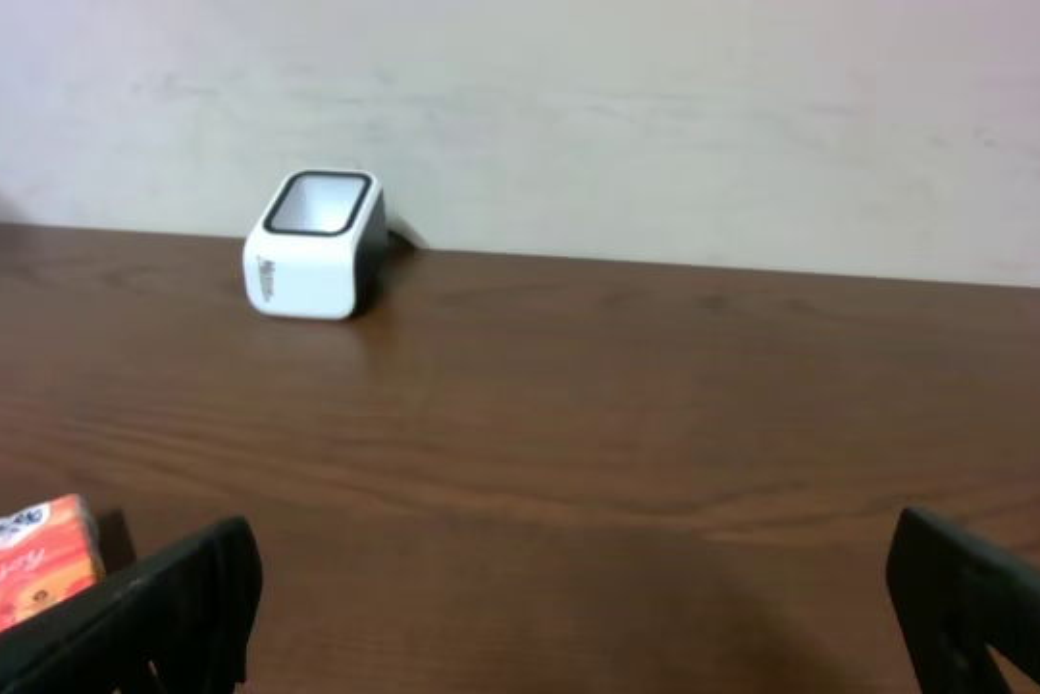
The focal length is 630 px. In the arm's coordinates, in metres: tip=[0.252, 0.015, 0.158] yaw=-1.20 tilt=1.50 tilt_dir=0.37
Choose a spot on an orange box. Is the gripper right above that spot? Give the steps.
Orange box: at (26, 561)
Where the gripper would land: below the image
Gap right in the image ≈ -0.218 m
Gap up in the image ≈ 0.112 m
Image right, in the arm's axes = (cos(yaw), sin(yaw)) = (cos(-1.20), sin(-1.20)) = (0.362, -0.932)
Image up, in the arm's axes = (-sin(yaw), cos(yaw)) = (0.932, 0.362)
Move = gap right × image right + gap up × image up = -0.218 × (0.362, -0.932) + 0.112 × (0.932, 0.362) = (0.025, 0.244) m
Target = tip + move = (0.252, 0.015) + (0.025, 0.244) = (0.277, 0.259) m
Distance to move = √(0.025² + 0.244²) = 0.245 m
Lined up (within 0.02 m)? 0.245 ≥ 0.02, so no
